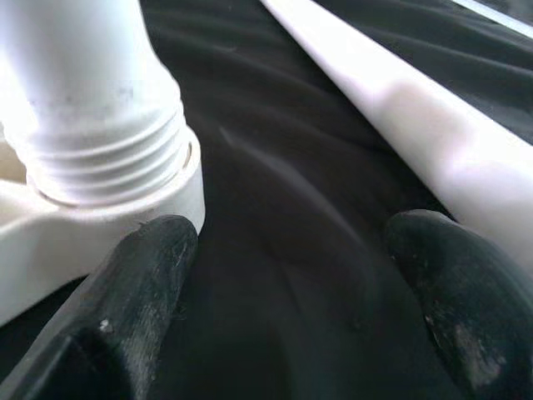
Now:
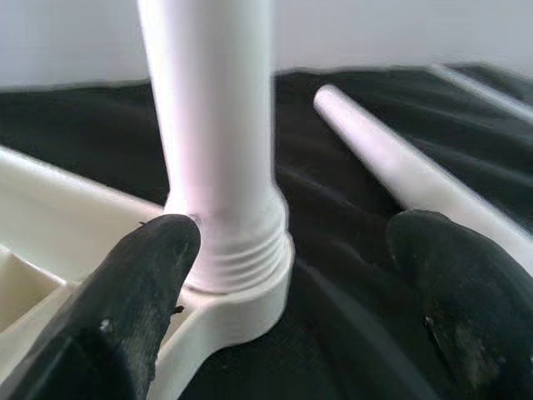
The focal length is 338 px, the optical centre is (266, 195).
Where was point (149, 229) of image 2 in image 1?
on the gripper
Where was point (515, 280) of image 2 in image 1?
on the gripper
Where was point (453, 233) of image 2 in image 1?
on the gripper
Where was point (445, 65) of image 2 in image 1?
out of view
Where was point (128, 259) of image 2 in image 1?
on the gripper
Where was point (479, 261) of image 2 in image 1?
on the gripper
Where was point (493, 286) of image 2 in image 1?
on the gripper
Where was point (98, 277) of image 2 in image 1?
on the gripper
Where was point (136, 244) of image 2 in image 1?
on the gripper
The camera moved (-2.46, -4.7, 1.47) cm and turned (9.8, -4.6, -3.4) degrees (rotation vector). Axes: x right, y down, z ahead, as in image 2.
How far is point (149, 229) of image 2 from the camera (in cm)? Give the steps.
Same point in image 1: it moves with the camera, so can't triangulate
Estimated depth: about 8.4 cm
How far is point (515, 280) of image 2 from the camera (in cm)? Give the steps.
Same point in image 1: it moves with the camera, so can't triangulate
Estimated depth: about 6.4 cm
